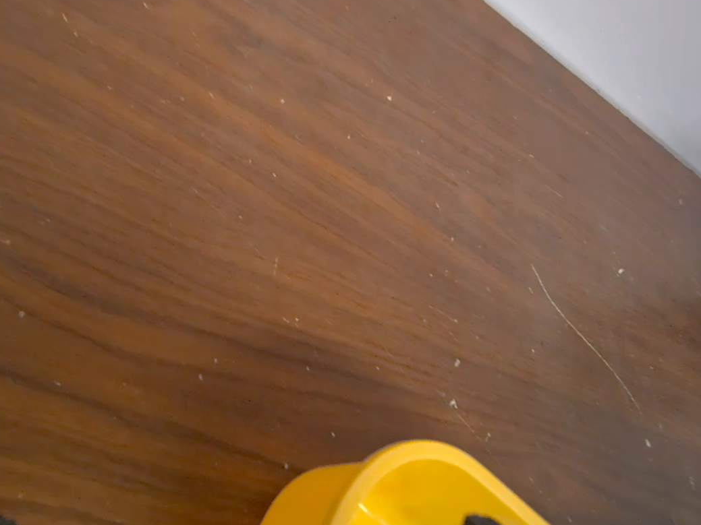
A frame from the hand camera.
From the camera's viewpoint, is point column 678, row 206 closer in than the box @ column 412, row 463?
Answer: no
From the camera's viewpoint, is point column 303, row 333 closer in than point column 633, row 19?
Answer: yes
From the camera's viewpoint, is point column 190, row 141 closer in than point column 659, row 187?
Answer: yes
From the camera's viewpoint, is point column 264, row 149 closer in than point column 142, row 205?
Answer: no
